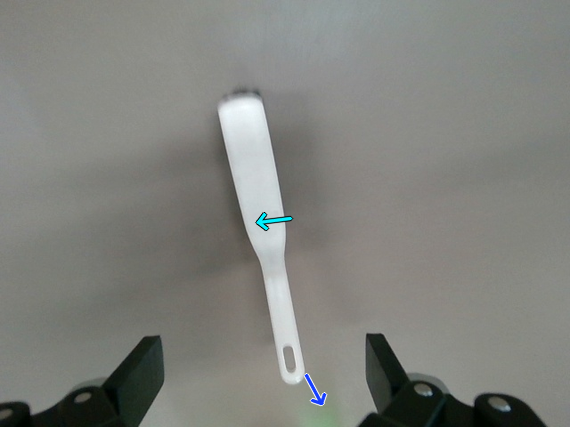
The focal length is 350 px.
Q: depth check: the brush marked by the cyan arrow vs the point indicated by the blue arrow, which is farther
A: the point indicated by the blue arrow
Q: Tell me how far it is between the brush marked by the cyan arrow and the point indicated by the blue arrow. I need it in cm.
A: 30.4 cm
